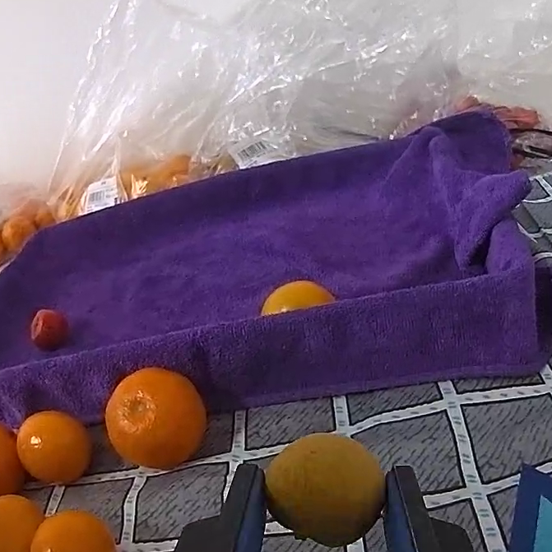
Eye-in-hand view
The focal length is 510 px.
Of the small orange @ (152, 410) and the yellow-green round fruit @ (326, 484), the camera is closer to the yellow-green round fruit.
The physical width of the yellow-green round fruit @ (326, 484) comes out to 0.025m.
